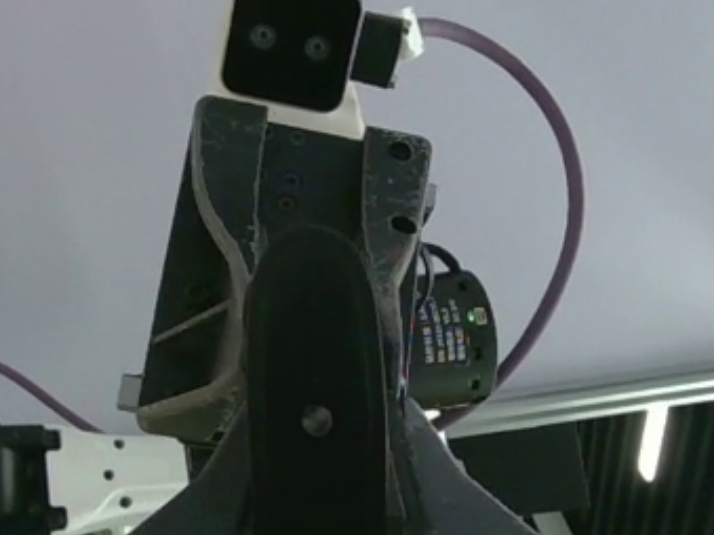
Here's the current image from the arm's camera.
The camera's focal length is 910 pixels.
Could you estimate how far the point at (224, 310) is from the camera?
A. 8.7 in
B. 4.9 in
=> A
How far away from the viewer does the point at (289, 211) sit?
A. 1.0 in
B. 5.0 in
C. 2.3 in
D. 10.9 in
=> D
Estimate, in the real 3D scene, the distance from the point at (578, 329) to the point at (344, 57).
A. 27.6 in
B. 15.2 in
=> A
